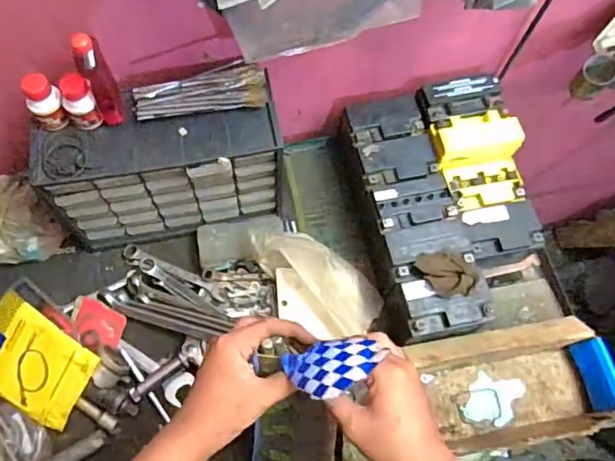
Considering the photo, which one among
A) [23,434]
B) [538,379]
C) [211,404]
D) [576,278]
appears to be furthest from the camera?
[576,278]

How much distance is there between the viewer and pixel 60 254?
746 millimetres

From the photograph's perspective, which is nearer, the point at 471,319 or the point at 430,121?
the point at 471,319

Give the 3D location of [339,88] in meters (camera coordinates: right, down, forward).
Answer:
(0.047, -0.218, 0.783)

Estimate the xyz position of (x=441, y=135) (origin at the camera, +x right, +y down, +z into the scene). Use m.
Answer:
(0.185, -0.134, 0.731)

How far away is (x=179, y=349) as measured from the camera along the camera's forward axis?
0.692m

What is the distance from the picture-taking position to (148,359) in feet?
2.283

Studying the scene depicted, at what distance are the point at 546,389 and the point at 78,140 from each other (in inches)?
27.04

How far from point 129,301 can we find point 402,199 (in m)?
0.405

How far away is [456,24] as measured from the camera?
0.698 metres

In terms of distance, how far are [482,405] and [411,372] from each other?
315mm

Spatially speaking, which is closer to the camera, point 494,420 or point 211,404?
point 211,404

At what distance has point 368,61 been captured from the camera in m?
0.751

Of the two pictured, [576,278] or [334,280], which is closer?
[334,280]

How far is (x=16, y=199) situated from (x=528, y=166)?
3.422 ft

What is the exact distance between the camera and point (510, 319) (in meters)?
0.770

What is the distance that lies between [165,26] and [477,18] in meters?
0.407

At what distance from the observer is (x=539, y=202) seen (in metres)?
1.514

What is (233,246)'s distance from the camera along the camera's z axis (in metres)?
0.746

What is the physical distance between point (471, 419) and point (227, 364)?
0.401 meters

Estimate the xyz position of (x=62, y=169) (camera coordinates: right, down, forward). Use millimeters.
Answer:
(-284, -70, 573)

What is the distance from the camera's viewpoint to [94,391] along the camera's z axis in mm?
656

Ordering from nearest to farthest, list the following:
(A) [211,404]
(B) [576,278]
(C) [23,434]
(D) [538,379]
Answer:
1. (A) [211,404]
2. (C) [23,434]
3. (D) [538,379]
4. (B) [576,278]
